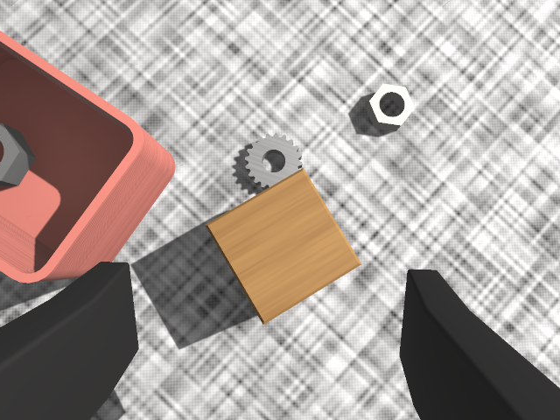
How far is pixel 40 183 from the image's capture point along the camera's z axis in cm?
22.1

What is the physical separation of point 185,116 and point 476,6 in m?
0.160

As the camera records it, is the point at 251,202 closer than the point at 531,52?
Yes

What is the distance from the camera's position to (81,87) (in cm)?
17.5

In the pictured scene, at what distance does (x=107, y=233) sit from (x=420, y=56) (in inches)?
6.74

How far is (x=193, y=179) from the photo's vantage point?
223 mm

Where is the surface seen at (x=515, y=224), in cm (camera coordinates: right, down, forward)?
(11.7, 0.7, 21.9)

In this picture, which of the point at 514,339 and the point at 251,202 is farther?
the point at 514,339

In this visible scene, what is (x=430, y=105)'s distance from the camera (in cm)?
22.6

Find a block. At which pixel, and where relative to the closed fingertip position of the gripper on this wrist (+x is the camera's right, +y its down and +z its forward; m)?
(283, 245), offset (0.004, -0.010, 0.069)

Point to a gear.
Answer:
[266,150]

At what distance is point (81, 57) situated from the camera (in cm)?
23.0

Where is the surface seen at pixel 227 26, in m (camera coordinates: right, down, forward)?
(-0.026, -0.092, 0.231)

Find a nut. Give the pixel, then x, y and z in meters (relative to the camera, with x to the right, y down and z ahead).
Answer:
[392,95], at (0.055, -0.056, 0.221)

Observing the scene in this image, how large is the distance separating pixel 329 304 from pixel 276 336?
1.14 inches

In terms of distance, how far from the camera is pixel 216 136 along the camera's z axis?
225mm

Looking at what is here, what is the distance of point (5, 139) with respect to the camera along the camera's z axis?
20.9 cm

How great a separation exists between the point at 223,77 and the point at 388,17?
90 mm

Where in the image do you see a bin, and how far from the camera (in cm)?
(58, 167), 22.1 cm

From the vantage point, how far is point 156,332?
0.216 m

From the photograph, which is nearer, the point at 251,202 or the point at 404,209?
the point at 251,202
